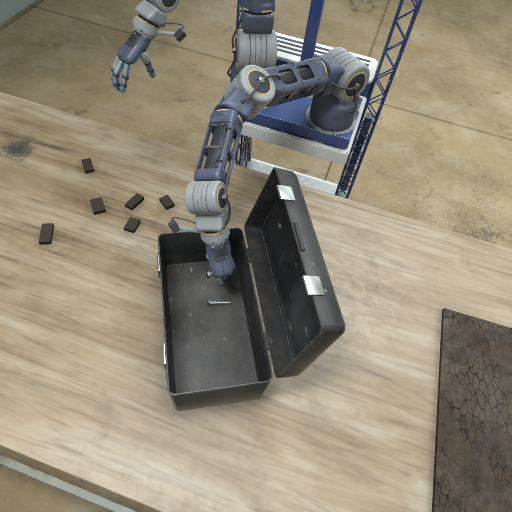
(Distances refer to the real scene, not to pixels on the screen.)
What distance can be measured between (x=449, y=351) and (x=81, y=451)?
859mm

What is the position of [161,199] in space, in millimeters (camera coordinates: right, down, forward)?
(-273, -163, 1291)

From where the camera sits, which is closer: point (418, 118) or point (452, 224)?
point (452, 224)

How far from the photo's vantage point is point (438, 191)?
2587 millimetres

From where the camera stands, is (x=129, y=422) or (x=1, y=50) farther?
(x=1, y=50)

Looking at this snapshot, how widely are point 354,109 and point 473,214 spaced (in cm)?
151.7

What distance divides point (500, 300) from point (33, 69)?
9.914 ft

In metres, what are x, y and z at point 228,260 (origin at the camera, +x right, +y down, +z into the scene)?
(-0.062, 0.010, 1.004)

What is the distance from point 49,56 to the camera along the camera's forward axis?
3.009 m

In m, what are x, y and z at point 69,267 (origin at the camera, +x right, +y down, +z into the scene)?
(-0.477, 0.029, 1.141)

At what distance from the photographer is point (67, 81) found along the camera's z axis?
2.867 meters

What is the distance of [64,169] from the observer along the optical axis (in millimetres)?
1341

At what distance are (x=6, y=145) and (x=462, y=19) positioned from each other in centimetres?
402.4

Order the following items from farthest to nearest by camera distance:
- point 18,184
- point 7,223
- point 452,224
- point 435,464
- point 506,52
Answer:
point 506,52 > point 452,224 > point 18,184 > point 7,223 > point 435,464

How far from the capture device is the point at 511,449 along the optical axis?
963mm

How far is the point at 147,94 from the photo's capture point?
112.83 inches

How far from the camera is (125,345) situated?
3.385 feet

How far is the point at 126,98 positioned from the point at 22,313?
2.115m

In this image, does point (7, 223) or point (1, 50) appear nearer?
point (7, 223)

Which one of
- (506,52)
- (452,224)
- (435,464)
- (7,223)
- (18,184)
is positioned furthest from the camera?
(506,52)

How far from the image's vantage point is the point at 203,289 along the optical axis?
1.136 metres

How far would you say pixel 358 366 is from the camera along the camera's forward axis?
3.465 feet

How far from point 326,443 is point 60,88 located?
2.745 metres
